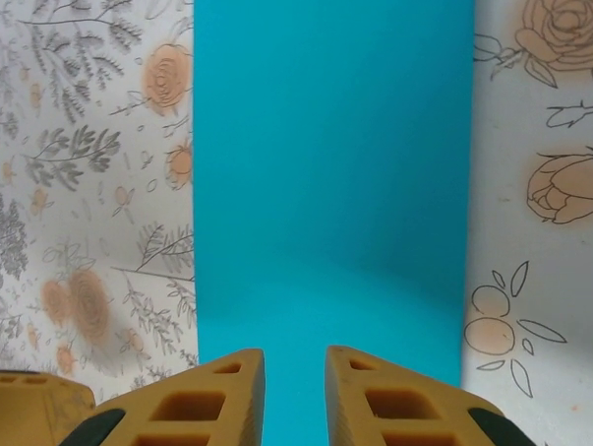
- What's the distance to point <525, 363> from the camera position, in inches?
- 4.1 in
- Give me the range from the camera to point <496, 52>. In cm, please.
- 9.9 cm
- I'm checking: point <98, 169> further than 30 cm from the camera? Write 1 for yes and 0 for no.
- 0
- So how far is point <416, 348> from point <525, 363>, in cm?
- 2.8 cm
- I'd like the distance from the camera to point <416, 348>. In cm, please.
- 11.6 cm
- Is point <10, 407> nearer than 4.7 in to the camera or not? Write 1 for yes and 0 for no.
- 0
